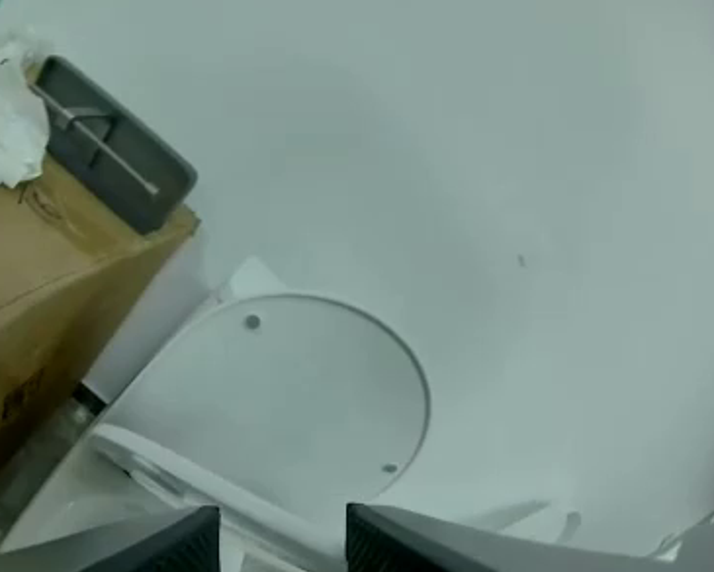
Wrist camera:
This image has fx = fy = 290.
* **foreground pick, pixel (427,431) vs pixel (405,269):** Pixel (427,431).
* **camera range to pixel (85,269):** 21.7 centimeters.
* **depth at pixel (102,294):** 29.6 centimeters.
